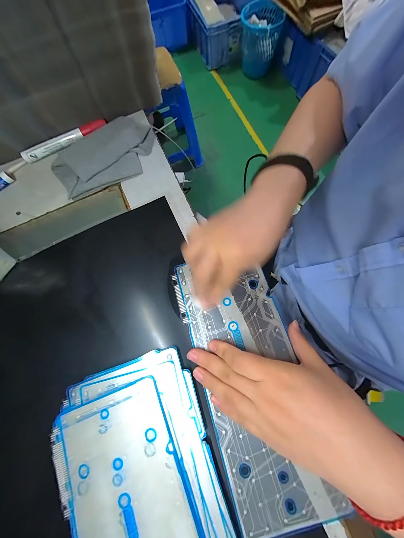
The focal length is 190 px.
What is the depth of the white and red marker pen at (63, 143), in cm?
30.0
